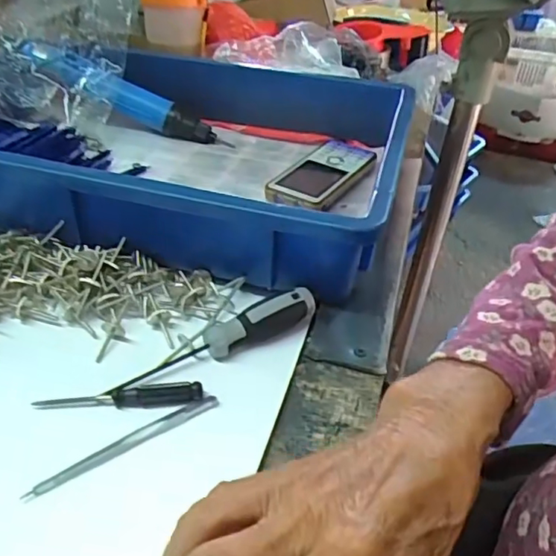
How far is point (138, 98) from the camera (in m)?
0.58
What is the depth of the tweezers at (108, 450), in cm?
30.3
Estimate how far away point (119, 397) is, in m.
0.32
